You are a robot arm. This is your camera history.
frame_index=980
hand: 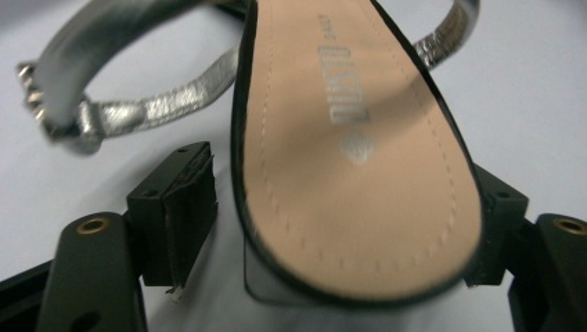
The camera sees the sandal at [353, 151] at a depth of 6 cm.
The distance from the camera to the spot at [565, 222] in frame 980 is 6 cm.
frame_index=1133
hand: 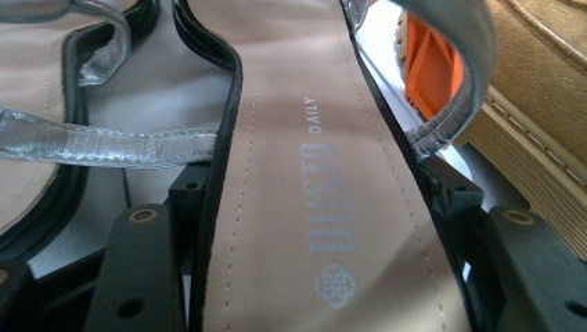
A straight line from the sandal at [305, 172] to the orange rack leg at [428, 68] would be 11 cm long.
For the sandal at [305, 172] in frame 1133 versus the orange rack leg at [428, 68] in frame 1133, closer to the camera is the sandal.
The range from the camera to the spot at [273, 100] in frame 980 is 7 cm.
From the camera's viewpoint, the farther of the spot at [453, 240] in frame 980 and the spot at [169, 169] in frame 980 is the spot at [169, 169] in frame 980.
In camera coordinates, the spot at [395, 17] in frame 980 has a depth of 16 cm.
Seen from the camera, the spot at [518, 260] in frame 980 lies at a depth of 7 cm.
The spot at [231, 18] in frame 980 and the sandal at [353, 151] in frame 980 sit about 11 cm from each other.
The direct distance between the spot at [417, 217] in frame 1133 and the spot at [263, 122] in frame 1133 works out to 5 cm.
